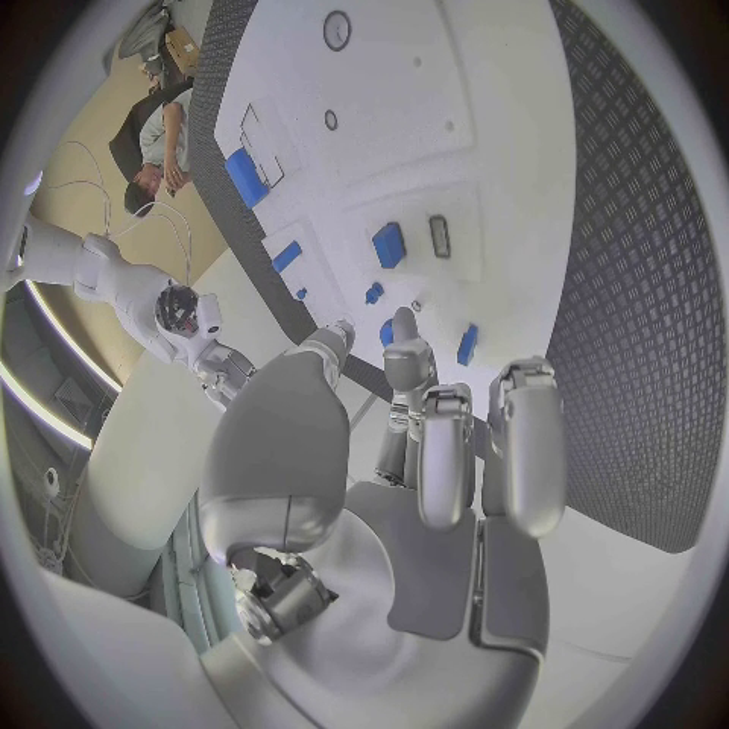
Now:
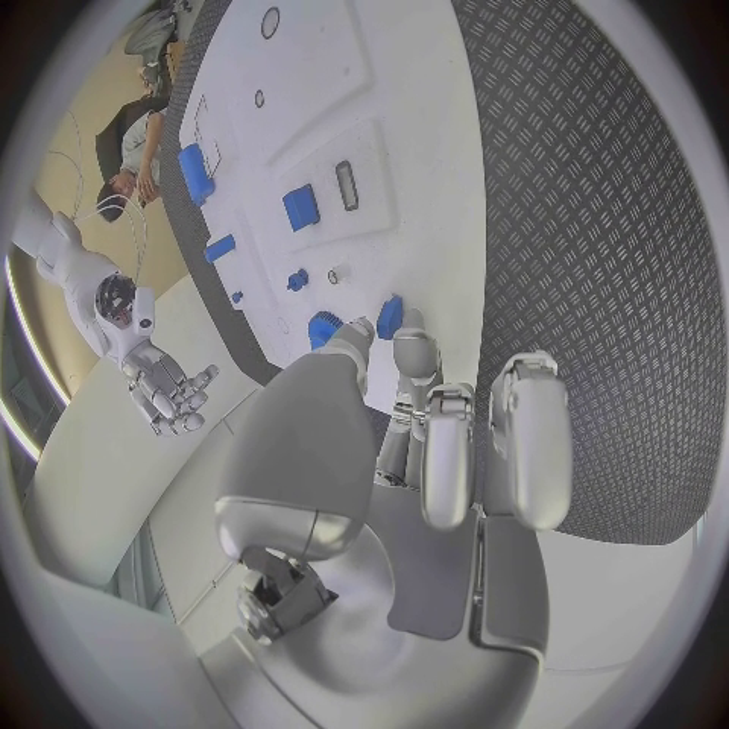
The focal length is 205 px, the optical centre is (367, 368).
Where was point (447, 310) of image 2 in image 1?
[517, 346]
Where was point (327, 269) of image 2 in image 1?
[410, 298]
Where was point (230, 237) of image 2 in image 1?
[295, 245]
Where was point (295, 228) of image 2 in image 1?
[384, 266]
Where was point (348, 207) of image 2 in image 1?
[438, 253]
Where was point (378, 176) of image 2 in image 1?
[474, 238]
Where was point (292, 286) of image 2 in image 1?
[369, 300]
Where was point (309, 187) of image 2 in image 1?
[396, 225]
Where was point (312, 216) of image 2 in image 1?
[399, 253]
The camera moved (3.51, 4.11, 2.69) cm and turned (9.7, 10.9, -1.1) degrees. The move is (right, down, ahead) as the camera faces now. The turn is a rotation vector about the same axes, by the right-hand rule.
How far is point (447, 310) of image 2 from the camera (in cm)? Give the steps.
Same point in image 1: (517, 346)
Lens distortion: too large to triangulate
Estimated depth ≈ 12.1 cm
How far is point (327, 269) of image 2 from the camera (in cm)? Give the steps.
Same point in image 1: (410, 298)
Lens distortion: too large to triangulate
Estimated depth ≈ 15.5 cm
